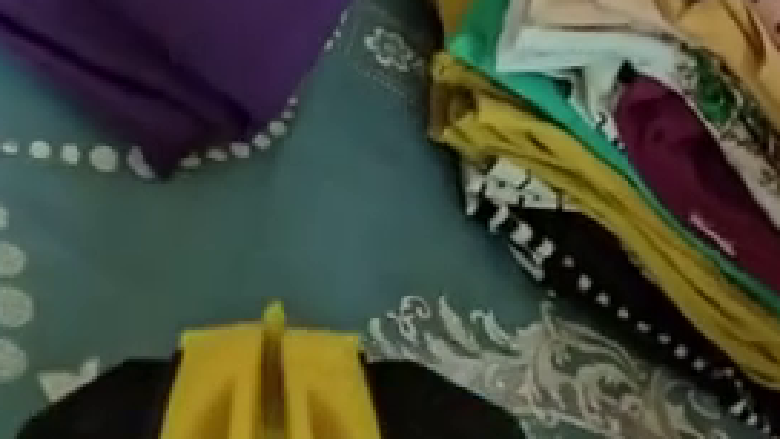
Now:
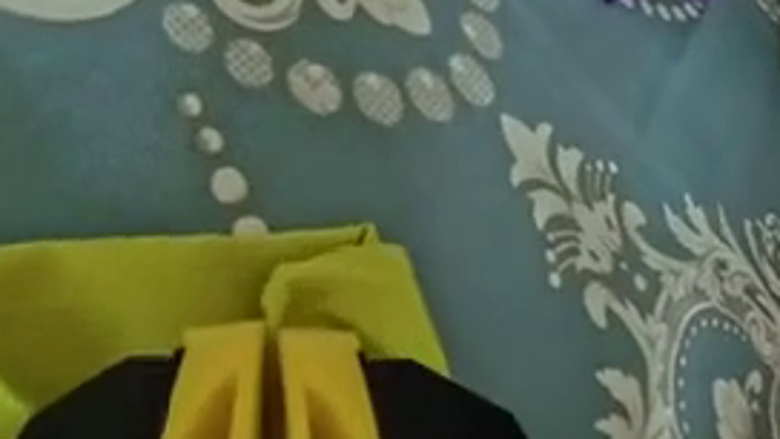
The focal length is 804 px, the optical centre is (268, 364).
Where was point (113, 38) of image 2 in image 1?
out of view
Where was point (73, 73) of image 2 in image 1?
out of view
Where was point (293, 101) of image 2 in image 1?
out of view
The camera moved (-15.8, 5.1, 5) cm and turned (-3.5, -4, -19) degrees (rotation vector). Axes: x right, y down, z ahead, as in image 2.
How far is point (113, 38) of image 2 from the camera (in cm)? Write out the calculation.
Same point in image 1: out of view, so can't triangulate
Depth ≈ 21.7 cm
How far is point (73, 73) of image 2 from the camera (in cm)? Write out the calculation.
Same point in image 1: out of view, so can't triangulate
Depth ≈ 20.9 cm
